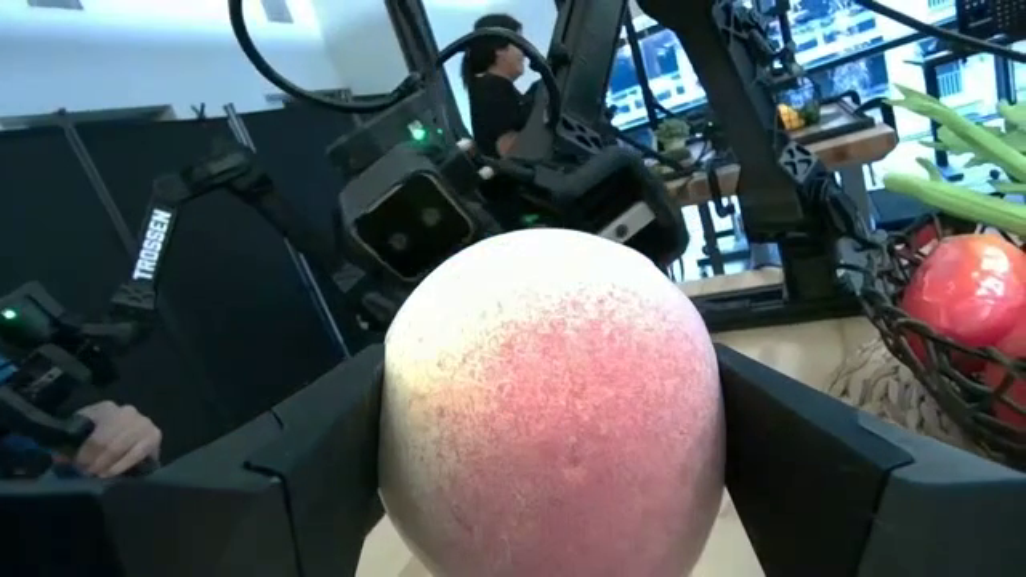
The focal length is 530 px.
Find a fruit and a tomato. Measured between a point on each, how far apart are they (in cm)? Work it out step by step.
Fruit: at (550, 470), depth: about 8.0 cm
Tomato: at (964, 297), depth: about 30.8 cm
Offset in the image plane: about 26.2 cm
Depth offset = 30.8 - 8.0 = 22.8 cm
Total distance = sqrt(offset in the image plane^2 + depth offset^2) = sqrt(26.2^2 + 22.8^2) = 34.7 cm
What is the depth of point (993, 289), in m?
0.303
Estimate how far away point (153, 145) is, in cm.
206.7
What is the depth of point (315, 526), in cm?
7.0
